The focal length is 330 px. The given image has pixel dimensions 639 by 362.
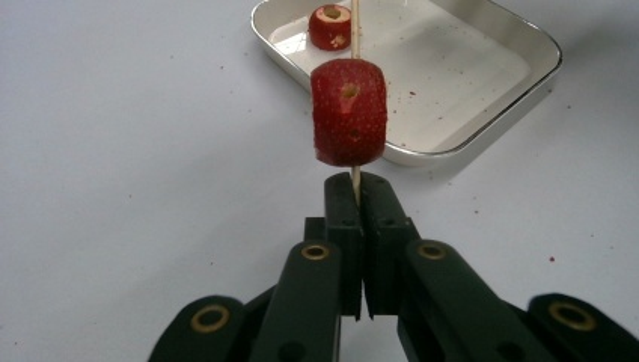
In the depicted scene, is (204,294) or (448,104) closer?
(204,294)

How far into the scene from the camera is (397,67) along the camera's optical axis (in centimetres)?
20.1

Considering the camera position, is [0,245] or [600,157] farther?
[600,157]

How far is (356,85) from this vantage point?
81 mm

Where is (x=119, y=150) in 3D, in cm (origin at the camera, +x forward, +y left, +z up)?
(16.0, 9.8, 1.5)

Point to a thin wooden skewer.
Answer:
[354, 23]

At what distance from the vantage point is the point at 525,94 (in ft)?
0.56

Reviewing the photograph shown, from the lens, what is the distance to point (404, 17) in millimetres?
232

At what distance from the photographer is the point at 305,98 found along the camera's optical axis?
0.19 metres

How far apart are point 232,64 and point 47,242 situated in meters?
0.13

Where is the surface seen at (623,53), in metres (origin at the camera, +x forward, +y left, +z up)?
(0.231, -0.215, 0.091)

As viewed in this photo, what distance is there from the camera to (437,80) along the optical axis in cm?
19.8

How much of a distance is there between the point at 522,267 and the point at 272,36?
0.19 m

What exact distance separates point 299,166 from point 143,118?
3.43 inches

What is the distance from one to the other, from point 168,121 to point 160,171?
32 mm

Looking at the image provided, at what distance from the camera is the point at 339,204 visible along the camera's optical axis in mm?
84

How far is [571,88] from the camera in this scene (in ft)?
0.68

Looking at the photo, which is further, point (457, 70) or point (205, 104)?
point (457, 70)
